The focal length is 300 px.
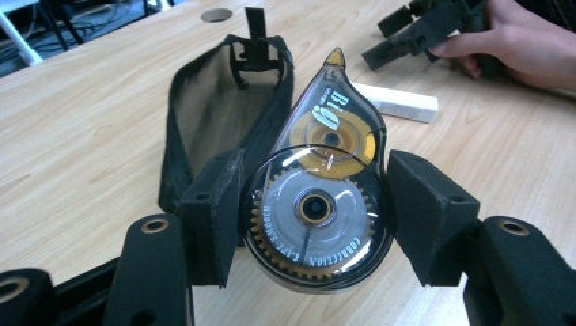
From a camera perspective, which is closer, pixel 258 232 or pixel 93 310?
pixel 93 310

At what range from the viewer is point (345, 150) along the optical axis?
0.100 metres

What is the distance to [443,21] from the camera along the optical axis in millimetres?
286

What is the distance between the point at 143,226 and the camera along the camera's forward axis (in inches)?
2.70

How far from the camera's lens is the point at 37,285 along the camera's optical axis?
5.4 centimetres

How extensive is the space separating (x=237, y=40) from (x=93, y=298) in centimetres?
27.2

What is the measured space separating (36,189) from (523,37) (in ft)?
1.522

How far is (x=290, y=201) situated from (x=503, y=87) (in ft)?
1.154

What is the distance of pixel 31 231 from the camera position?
0.769ft

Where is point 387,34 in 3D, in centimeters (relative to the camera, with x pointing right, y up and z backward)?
(13.5, 17.4, -39.6)

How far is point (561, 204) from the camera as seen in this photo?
23.4 cm

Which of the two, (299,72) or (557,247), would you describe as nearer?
(557,247)

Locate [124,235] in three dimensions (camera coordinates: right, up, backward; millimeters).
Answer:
(-128, -57, -230)

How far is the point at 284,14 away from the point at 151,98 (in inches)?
9.70

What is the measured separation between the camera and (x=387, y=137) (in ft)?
0.936

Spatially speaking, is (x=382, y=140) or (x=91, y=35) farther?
(x=91, y=35)

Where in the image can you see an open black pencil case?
(211, 102)

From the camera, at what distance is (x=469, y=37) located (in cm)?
29.1

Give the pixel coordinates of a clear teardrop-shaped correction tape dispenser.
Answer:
[318, 197]
